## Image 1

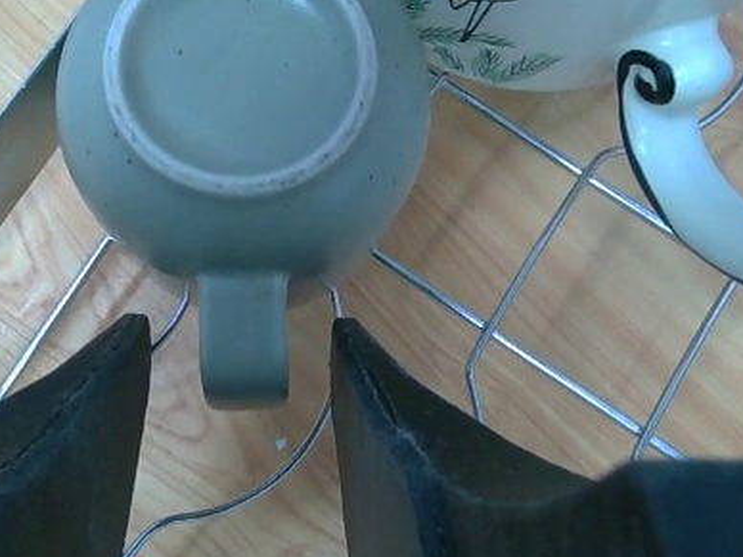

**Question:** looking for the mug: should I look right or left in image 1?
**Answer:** Left.

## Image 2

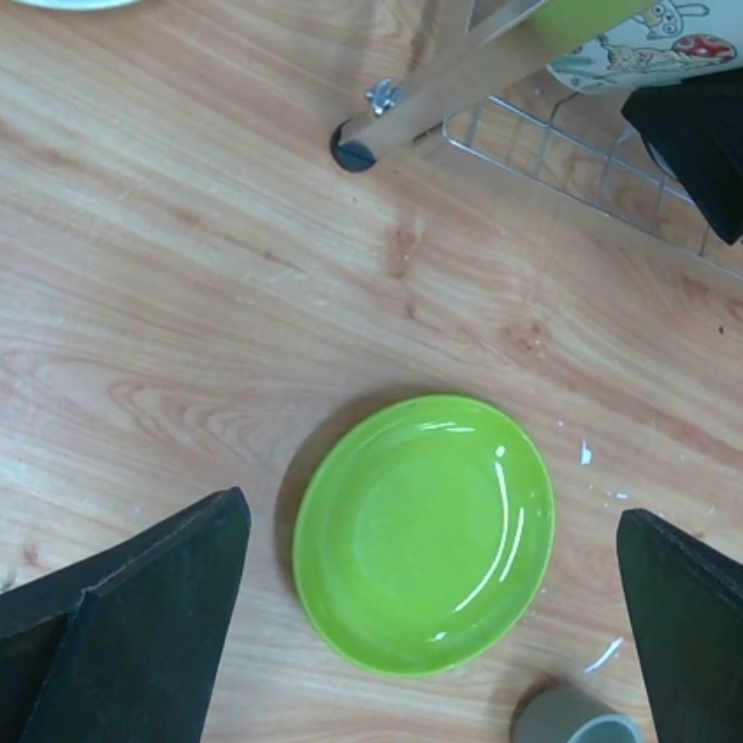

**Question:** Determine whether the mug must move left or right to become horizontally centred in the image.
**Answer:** Left.

